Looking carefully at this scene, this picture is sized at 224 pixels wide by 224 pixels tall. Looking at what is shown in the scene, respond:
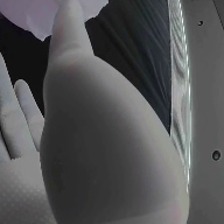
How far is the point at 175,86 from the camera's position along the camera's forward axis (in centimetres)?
177.6

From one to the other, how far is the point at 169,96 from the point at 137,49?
26.08 inches

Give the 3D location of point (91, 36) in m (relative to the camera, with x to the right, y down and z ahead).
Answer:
(-0.117, -0.367, 0.909)

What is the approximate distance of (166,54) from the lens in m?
1.844

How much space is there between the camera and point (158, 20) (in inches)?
72.97

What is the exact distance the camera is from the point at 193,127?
1.509 metres

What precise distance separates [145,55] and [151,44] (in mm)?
218

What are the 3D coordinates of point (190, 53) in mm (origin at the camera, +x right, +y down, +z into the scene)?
(1008, -539, 1829)

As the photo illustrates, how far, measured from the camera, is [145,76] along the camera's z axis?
1.352 m

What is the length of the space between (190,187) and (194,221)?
23.7 cm

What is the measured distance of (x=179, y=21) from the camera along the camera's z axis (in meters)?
2.116

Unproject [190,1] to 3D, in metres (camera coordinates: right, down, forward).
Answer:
(1.288, -1.264, 2.071)

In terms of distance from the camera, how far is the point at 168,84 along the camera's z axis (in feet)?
5.729

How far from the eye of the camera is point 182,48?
6.297 ft

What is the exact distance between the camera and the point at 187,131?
1.506 meters
